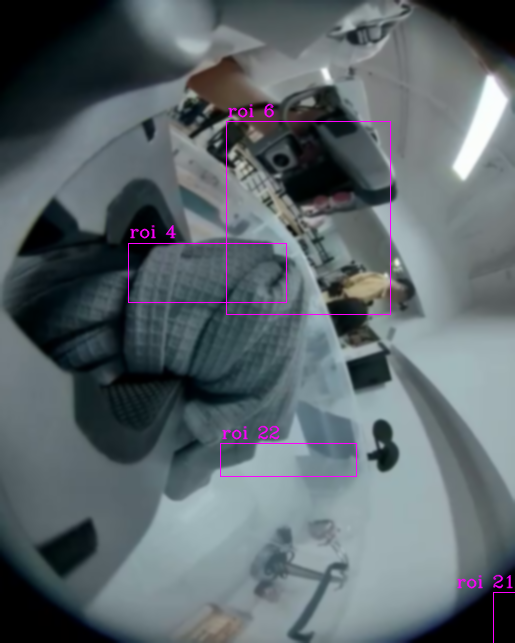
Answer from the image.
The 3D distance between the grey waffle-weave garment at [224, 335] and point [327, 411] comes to 0.27 m.
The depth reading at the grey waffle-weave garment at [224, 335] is 0.07 m.
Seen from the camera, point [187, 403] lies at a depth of 0.07 m.
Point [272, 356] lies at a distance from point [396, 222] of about 3.32 m.
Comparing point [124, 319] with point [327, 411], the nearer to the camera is point [124, 319].
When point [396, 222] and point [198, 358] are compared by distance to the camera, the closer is point [198, 358].
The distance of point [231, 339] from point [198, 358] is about 0.02 m.
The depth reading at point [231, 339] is 0.07 m.
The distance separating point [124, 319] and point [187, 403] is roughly 0.05 m.
